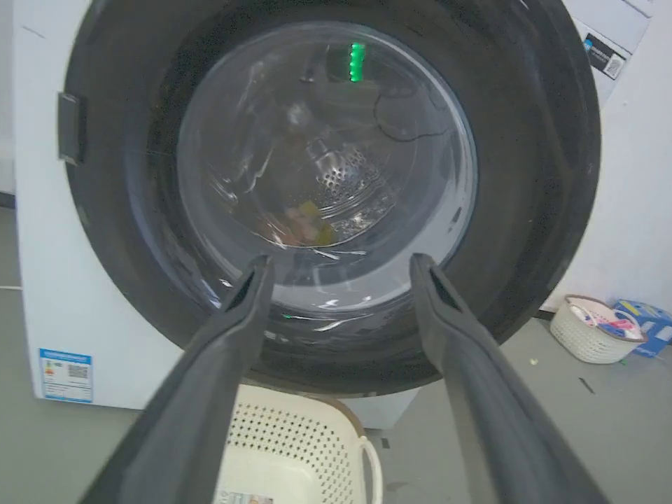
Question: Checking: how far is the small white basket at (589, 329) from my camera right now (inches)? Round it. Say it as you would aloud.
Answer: forty-seven inches

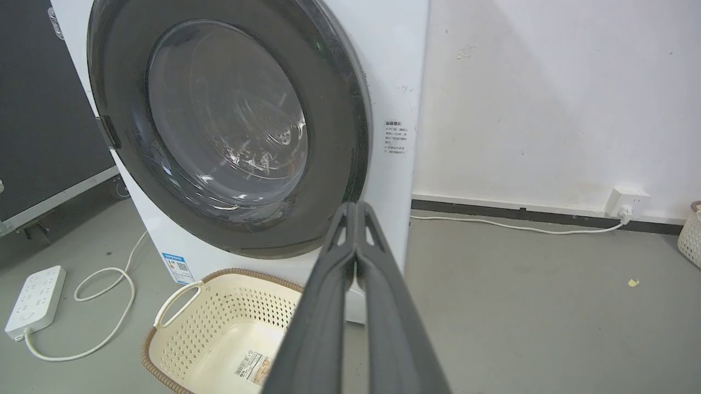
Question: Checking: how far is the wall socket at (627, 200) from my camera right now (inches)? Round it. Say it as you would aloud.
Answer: thirty-two inches

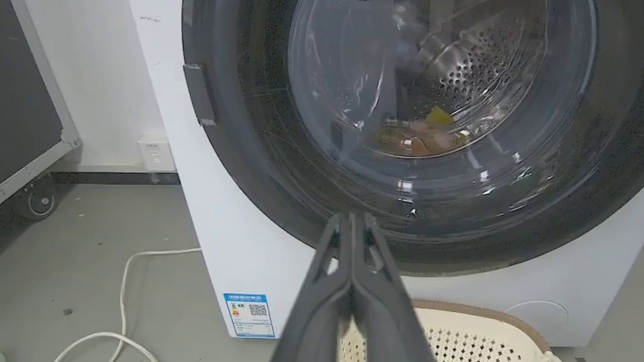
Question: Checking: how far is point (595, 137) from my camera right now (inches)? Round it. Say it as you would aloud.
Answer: fourteen inches

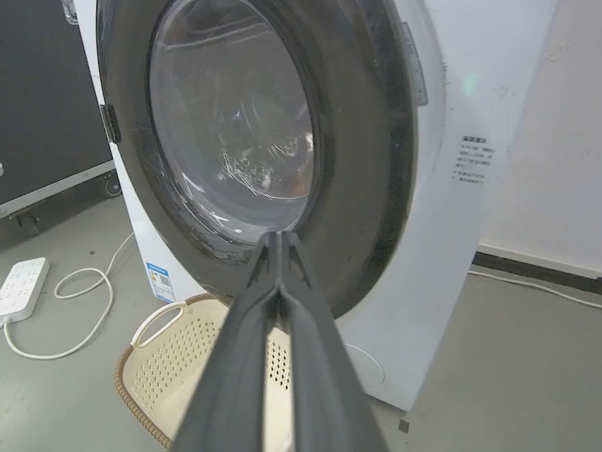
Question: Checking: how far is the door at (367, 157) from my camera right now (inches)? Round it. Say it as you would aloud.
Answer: ten inches

